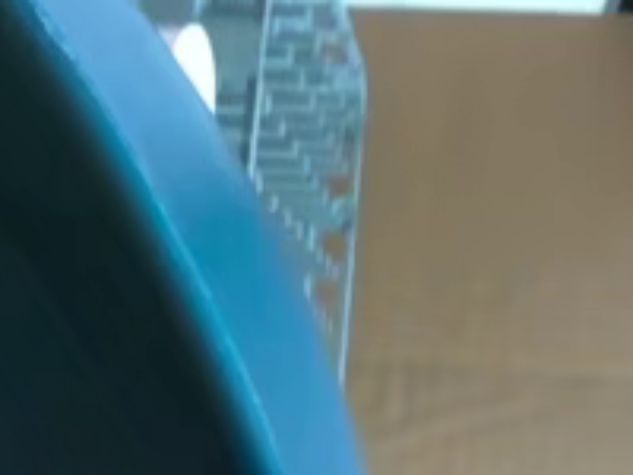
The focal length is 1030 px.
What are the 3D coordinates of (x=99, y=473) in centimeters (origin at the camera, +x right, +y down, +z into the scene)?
(-2.4, 2.7, 11.7)

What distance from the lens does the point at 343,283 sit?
1.090 m

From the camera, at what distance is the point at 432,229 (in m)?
1.182

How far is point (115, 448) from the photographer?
0.116 m

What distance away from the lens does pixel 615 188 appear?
1.154 meters

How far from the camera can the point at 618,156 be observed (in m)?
1.158

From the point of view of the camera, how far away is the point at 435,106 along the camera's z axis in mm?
1197

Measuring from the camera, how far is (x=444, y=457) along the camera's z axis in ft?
3.766

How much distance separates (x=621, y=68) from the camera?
116.8cm

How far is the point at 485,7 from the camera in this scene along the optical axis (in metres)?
1.197
